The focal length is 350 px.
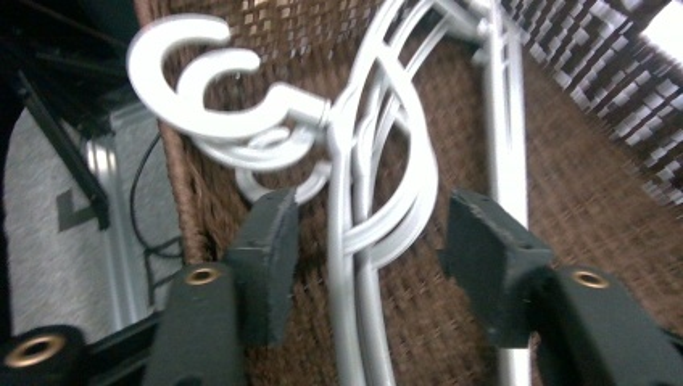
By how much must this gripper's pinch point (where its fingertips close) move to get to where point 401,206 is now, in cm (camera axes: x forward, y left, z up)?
(8.8, -2.5, 0.0)

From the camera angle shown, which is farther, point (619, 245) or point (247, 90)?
point (247, 90)

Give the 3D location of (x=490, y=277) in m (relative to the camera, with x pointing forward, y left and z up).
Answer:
(0.078, -0.033, -0.019)

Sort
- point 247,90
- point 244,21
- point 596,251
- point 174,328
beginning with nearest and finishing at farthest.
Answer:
point 174,328 < point 596,251 < point 244,21 < point 247,90

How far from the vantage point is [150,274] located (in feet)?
3.008

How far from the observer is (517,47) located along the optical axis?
0.893 feet

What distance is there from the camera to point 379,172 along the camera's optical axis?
0.246m

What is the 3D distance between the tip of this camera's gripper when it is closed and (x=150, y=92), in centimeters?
9.7

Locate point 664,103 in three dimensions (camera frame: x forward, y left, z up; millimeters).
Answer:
(205, -190, 53)

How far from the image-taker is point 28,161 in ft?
3.619

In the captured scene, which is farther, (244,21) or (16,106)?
(16,106)

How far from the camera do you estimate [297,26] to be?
274 millimetres

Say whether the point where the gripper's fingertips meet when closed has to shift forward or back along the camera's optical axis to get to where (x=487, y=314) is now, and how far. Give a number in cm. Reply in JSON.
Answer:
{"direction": "back", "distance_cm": 3.4}

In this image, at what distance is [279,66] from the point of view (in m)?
0.292

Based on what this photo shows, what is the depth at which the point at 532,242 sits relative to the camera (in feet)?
0.241

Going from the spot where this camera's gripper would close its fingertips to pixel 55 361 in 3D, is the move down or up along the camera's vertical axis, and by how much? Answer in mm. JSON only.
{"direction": "down", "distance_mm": 17}

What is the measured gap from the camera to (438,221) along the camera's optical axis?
23.2 centimetres

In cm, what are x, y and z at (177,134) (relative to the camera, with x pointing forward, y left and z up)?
(13.2, 6.2, 2.2)

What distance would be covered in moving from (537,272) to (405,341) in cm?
15.0

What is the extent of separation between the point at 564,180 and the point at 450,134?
0.082m

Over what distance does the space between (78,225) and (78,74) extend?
1.423 feet

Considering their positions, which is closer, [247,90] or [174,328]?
[174,328]

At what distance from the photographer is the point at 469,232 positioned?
89mm

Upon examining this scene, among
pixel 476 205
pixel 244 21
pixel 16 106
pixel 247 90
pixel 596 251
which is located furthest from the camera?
pixel 16 106

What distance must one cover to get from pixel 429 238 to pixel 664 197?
0.154 m

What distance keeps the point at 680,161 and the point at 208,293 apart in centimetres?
27.3

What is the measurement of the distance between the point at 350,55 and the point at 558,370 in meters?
0.282
